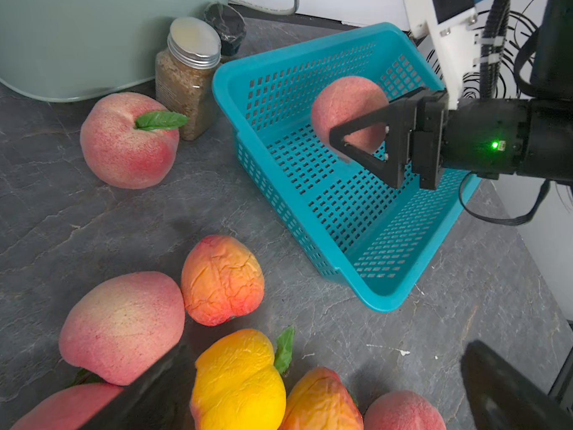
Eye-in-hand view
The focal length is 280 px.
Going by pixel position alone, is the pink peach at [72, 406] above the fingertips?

no

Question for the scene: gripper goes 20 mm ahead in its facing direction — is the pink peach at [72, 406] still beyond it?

yes

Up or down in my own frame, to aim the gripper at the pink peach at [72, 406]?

down

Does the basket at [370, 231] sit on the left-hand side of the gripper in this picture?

no

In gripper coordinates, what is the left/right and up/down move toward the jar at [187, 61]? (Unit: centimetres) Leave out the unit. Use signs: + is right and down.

-12, -7

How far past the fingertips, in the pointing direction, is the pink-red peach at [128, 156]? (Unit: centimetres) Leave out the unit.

16

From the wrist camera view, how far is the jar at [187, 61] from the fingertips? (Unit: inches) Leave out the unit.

10

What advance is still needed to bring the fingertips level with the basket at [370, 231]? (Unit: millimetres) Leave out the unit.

273

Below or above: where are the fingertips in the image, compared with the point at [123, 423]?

above

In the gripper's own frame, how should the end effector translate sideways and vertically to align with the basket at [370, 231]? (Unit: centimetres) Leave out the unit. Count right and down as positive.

6, 14

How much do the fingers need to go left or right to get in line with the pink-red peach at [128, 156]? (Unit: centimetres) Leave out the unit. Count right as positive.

-16

